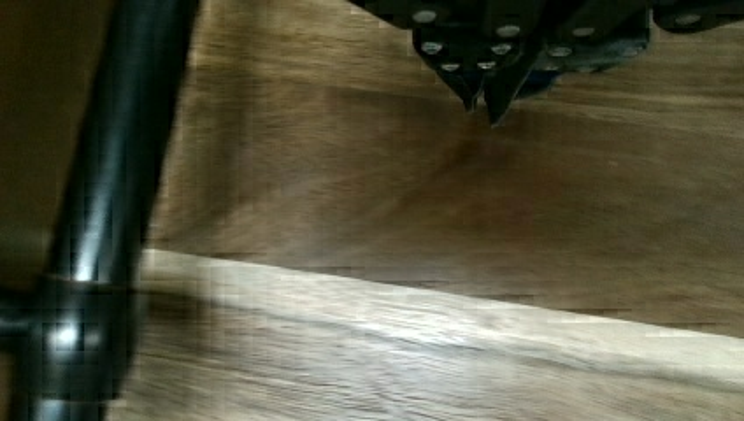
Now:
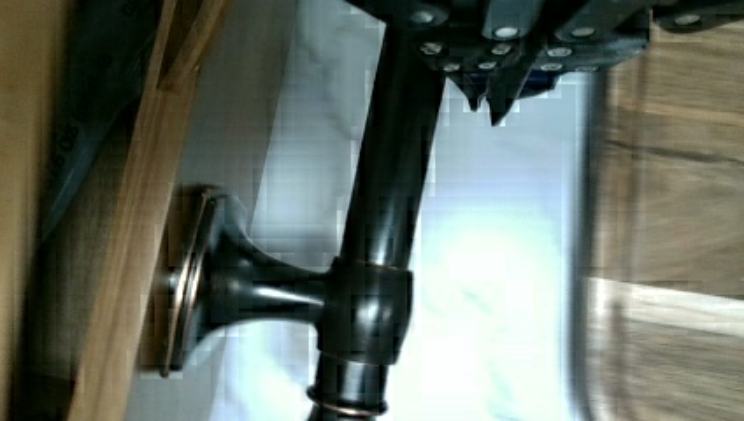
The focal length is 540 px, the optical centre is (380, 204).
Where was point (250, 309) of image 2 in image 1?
out of view
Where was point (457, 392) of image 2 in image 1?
out of view
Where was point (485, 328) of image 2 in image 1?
out of view
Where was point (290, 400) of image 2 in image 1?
out of view
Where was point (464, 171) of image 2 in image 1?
out of view
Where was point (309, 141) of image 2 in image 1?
out of view
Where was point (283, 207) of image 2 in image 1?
out of view
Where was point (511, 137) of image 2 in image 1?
out of view
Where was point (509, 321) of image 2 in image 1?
out of view
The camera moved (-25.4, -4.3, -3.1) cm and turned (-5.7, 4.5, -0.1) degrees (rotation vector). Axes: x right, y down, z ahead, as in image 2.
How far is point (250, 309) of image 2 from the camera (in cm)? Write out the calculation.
Same point in image 1: out of view, so can't triangulate
Depth ≈ 12.8 cm
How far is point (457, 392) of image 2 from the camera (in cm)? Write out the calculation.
Same point in image 1: out of view, so can't triangulate
Depth ≈ 23.1 cm
